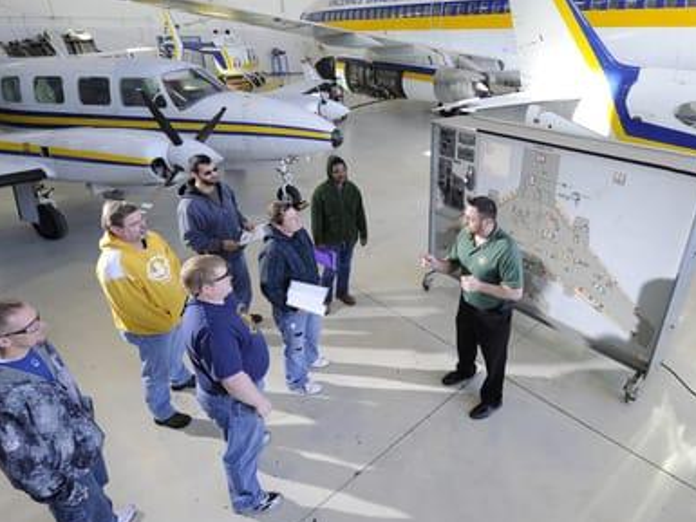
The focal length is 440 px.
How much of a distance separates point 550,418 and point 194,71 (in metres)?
7.36

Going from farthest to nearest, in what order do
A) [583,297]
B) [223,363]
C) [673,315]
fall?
[583,297], [673,315], [223,363]

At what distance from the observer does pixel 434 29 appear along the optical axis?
13.1 meters

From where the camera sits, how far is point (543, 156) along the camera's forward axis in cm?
349

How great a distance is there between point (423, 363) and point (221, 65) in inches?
754

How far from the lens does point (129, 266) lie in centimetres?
299

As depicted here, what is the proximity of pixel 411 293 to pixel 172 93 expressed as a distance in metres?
5.04

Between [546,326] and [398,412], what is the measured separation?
175 cm

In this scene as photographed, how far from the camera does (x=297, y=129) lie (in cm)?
724

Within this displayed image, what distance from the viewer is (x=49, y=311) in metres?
5.50

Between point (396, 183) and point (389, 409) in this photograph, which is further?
point (396, 183)

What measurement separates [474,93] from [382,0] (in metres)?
6.06

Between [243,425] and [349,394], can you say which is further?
[349,394]

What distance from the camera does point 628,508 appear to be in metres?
2.65

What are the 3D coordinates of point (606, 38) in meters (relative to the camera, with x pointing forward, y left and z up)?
(9.30, -6.17, 5.30)

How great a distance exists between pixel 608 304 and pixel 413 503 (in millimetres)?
2193

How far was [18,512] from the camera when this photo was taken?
330 cm

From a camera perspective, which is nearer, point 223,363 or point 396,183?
point 223,363

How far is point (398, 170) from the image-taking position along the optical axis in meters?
9.26

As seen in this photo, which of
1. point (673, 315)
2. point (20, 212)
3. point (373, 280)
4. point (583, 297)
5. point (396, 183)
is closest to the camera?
point (673, 315)

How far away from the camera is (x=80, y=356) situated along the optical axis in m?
4.71

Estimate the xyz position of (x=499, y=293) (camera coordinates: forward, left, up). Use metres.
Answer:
(2.77, -1.02, -0.21)

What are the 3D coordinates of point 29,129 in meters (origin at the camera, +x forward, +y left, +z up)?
(8.21, 5.10, 2.21)
